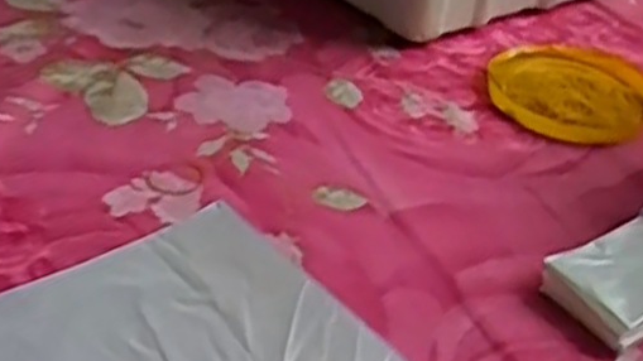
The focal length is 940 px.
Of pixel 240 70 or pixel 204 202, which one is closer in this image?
pixel 204 202

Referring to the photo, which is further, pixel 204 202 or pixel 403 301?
pixel 204 202

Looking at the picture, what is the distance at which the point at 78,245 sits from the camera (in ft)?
1.848

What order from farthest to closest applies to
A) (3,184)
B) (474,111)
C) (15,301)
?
(474,111), (3,184), (15,301)

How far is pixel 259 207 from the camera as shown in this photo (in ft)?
1.992

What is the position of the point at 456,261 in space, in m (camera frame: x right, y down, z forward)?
(0.083, 0.050, 0.576)

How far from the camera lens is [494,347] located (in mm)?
520

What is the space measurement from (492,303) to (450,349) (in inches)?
1.97

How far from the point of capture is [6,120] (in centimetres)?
66.1

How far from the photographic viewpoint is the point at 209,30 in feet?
2.610

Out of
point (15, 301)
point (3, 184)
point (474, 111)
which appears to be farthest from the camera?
point (474, 111)

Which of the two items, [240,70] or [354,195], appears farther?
[240,70]

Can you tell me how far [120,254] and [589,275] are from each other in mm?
275

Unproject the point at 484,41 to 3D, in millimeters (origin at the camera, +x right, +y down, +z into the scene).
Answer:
(139, -119, 800)

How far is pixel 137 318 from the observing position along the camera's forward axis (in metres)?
0.519

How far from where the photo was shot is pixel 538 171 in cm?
67.0

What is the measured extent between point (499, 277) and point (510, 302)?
0.071ft

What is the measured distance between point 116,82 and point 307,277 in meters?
0.255

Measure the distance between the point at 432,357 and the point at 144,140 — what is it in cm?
26.5

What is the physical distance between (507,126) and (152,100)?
0.872 ft

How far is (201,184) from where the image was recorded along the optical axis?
0.618m

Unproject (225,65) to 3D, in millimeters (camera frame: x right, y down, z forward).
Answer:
(-77, -92, 748)

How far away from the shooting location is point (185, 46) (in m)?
0.775
